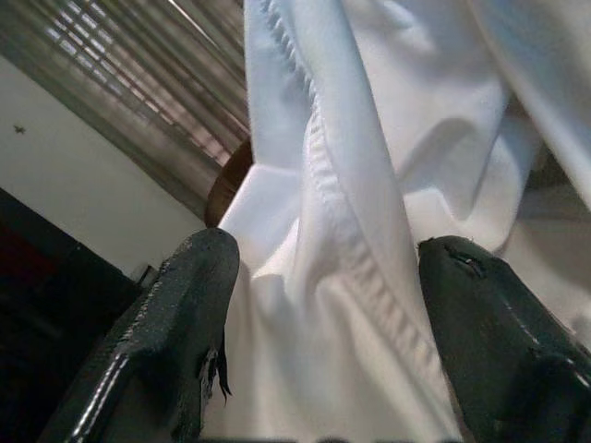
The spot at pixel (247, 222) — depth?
The spot at pixel (247, 222) sits 5.4 inches from the camera.

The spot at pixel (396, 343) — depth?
The spot at pixel (396, 343) sits 3.5 inches from the camera.

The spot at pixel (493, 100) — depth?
The spot at pixel (493, 100) sits 4.4 inches from the camera.

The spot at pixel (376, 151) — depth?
The spot at pixel (376, 151) sits 3.7 inches from the camera.

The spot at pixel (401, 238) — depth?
The spot at pixel (401, 238) sits 3.6 inches from the camera.

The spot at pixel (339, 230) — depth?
The spot at pixel (339, 230) sits 4.0 inches from the camera.

